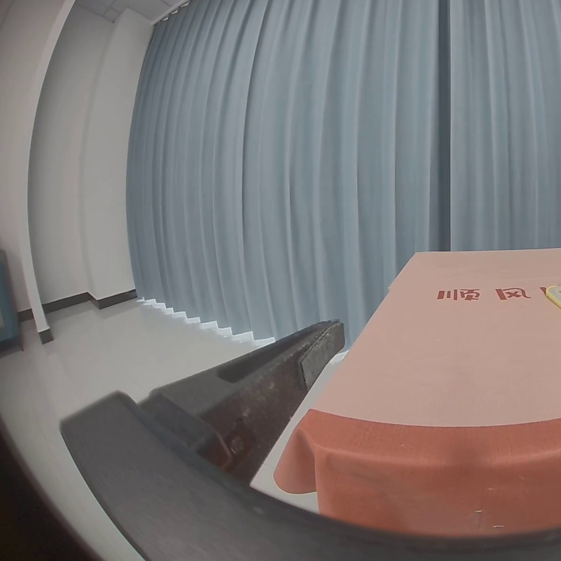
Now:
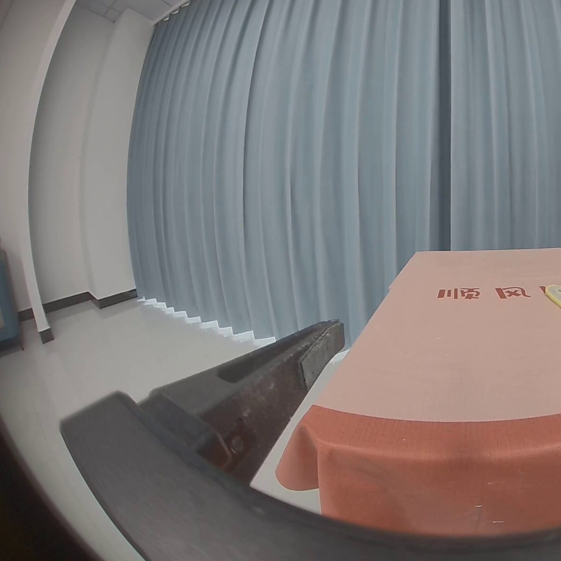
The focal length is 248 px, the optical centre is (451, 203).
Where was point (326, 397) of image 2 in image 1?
[324, 400]
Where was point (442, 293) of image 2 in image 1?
[441, 294]
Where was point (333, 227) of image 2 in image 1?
[333, 227]
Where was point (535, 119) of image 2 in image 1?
[535, 119]
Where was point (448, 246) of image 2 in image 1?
[447, 246]
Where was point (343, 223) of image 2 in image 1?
[342, 223]
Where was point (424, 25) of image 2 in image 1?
[424, 25]
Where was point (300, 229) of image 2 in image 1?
[299, 229]
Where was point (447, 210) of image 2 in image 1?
[446, 210]
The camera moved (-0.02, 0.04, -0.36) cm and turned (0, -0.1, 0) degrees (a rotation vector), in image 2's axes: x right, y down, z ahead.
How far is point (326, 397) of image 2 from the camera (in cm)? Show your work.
Match in image 1: (324, 400)
Lens distortion: too large to triangulate
Depth by eye ≈ 14.8 cm
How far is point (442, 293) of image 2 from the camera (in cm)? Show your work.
Match in image 1: (441, 294)
Lens distortion: small
With the camera's turn undone = (441, 294) rotated by (0, 0.1, 0) degrees = (441, 294)
Disparity in x = 441 - 442 = -1 px, too small to triangulate
Depth by eye ≈ 38.0 cm
